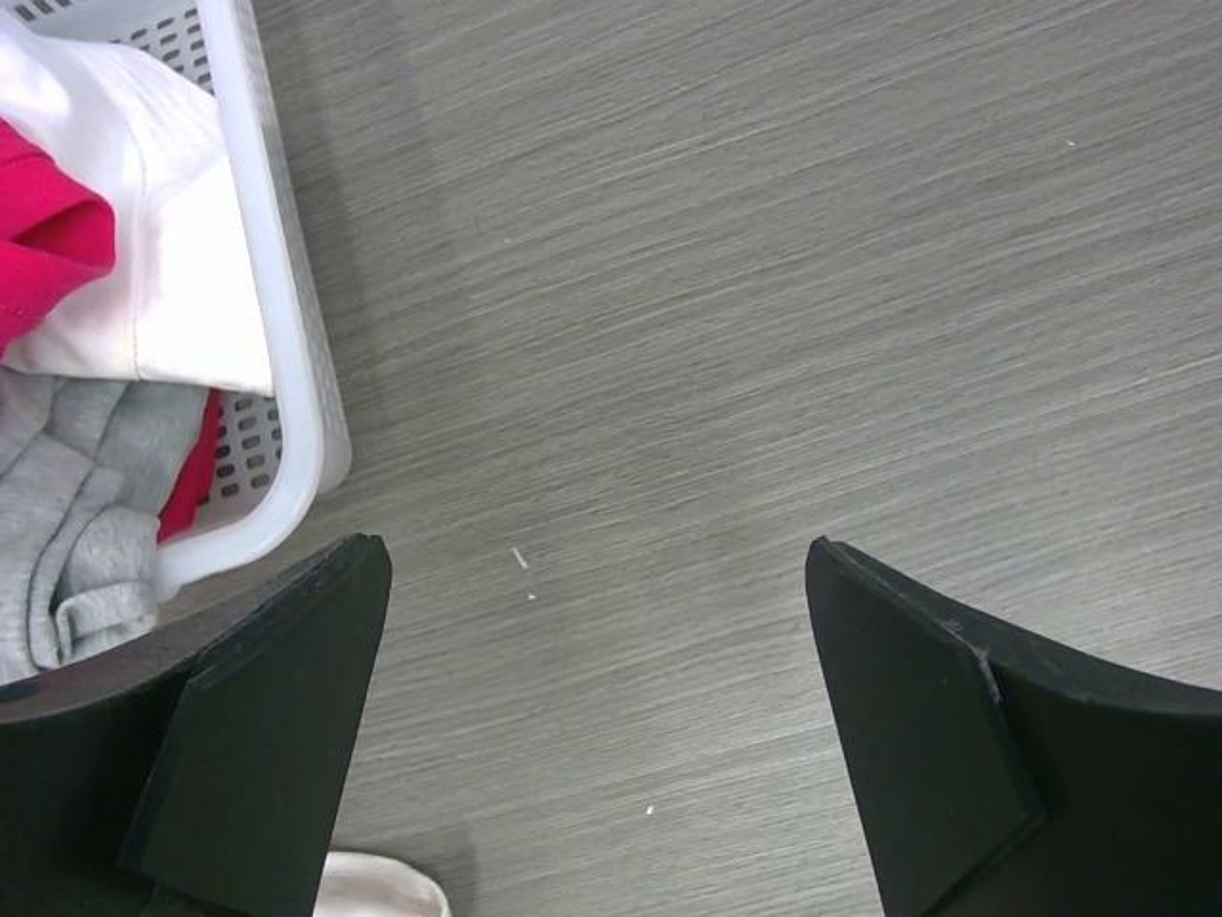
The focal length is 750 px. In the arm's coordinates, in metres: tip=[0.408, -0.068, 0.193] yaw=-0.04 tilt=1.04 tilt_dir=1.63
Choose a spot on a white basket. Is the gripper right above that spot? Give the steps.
White basket: pixel (270, 495)
Spot straight below the gripper: (668, 567)
Gap right in the picture ~ -0.119 m
Gap up in the picture ~ 0.022 m
Picture right, in the arm's axes = (cos(yaw), sin(yaw)) = (cos(-0.04), sin(-0.04)) = (0.999, -0.040)
Picture up, in the arm's axes = (-sin(yaw), cos(yaw)) = (0.040, 0.999)
Move = gap right * picture right + gap up * picture up = -0.119 * (0.999, -0.040) + 0.022 * (0.040, 0.999) = (-0.118, 0.027) m
New position = tip + move = (0.408, -0.068) + (-0.118, 0.027) = (0.290, -0.041) m
Distance to move = sqrt((-0.118)**2 + 0.027**2) = 0.121 m
Lined up (within 0.02 m)? 0.121 >= 0.02, so no
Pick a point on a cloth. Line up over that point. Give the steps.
Cloth: pixel (121, 123)
Spot straight below the gripper: (668, 567)
Gap right in the picture ~ -0.229 m
Gap up in the picture ~ 0.191 m
Picture right, in the arm's axes = (cos(yaw), sin(yaw)) = (cos(-0.04), sin(-0.04)) = (0.999, -0.040)
Picture up, in the arm's axes = (-sin(yaw), cos(yaw)) = (0.040, 0.999)
Move = gap right * picture right + gap up * picture up = -0.229 * (0.999, -0.040) + 0.191 * (0.040, 0.999) = (-0.221, 0.200) m
New position = tip + move = (0.408, -0.068) + (-0.221, 0.200) = (0.187, 0.132) m
Distance to move = sqrt((-0.221)**2 + 0.200**2) = 0.298 m
Already lined up (within 0.02 m)? 0.298 >= 0.02, so no
